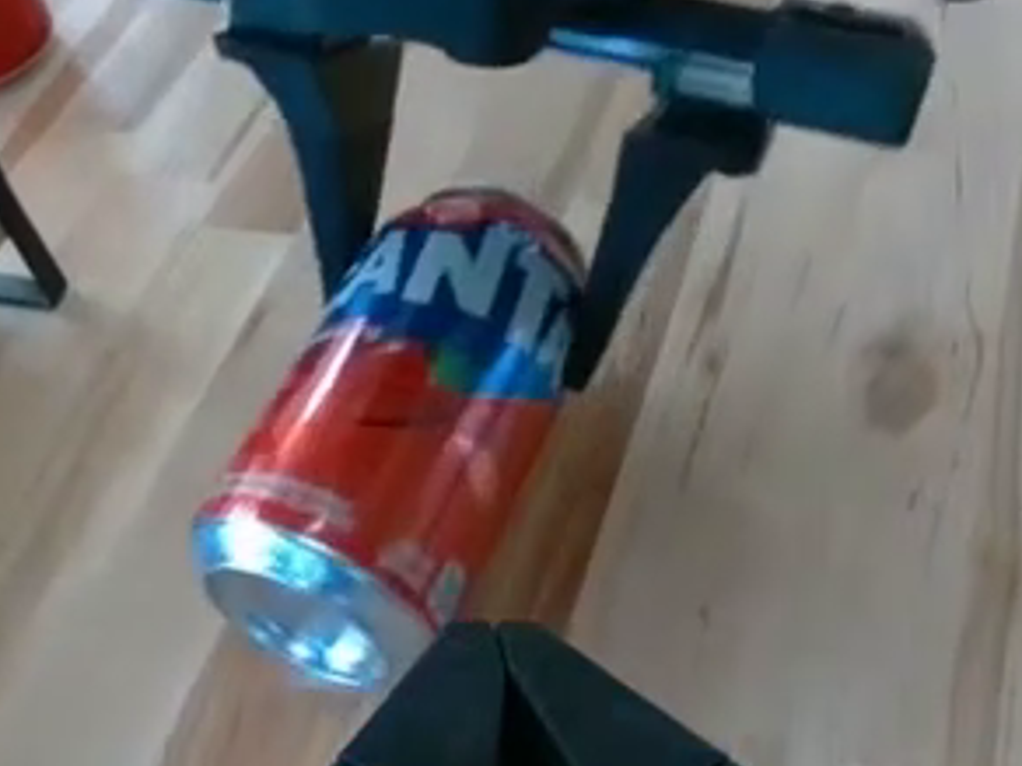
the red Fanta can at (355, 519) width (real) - 6 cm
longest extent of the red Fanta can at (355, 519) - 13 cm
